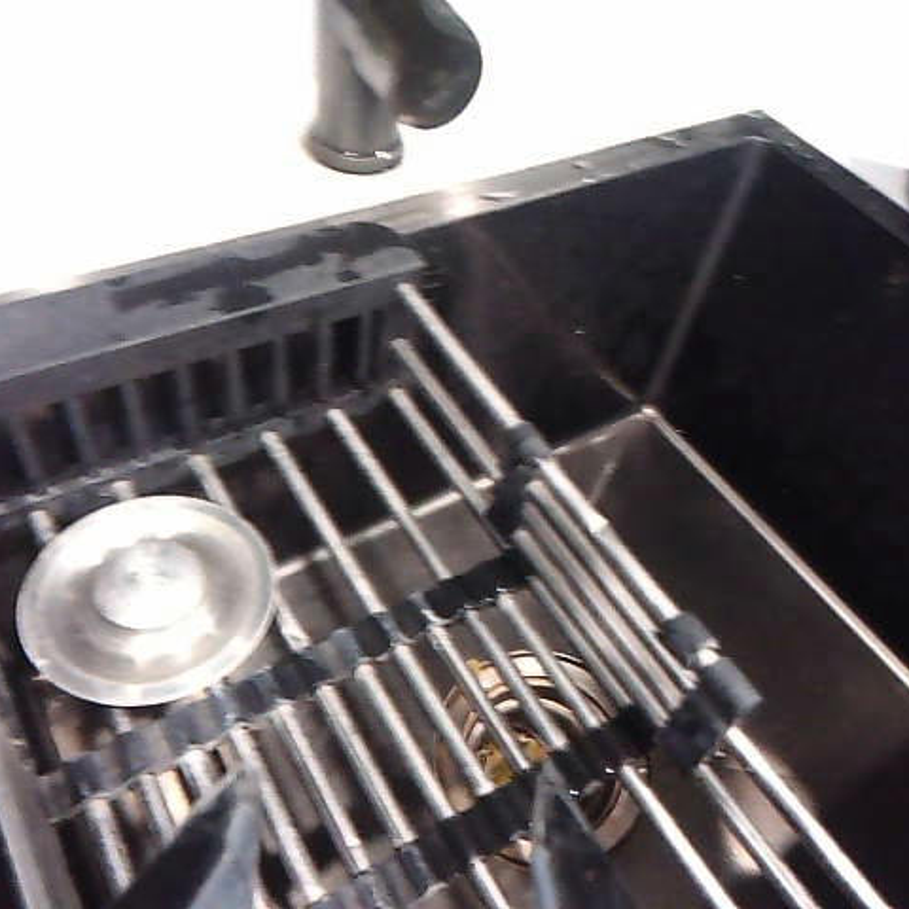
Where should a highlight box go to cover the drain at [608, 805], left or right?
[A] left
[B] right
[B]
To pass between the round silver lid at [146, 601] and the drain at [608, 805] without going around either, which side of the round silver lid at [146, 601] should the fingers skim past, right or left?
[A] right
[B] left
[A]
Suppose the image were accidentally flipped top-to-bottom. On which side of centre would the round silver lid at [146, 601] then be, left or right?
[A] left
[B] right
[A]
